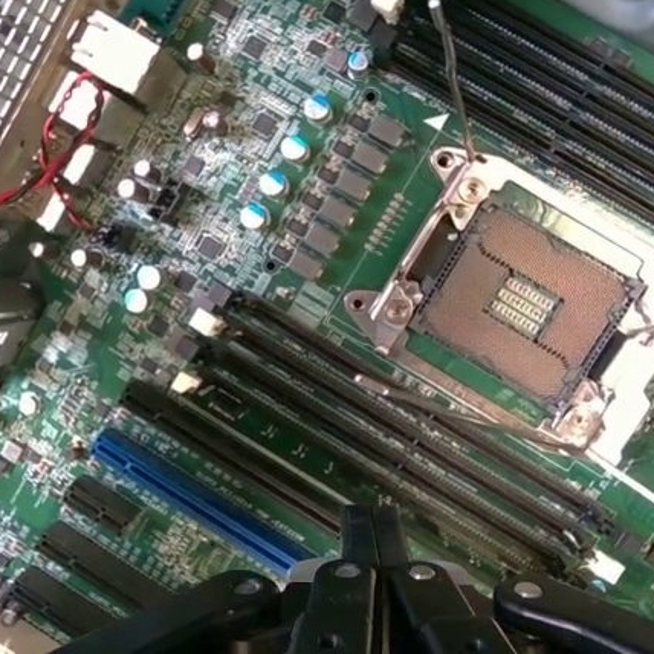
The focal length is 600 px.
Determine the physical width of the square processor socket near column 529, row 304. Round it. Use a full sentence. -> A grasp on the square processor socket near column 529, row 304 requires a jaw opening of about 0.06 m.
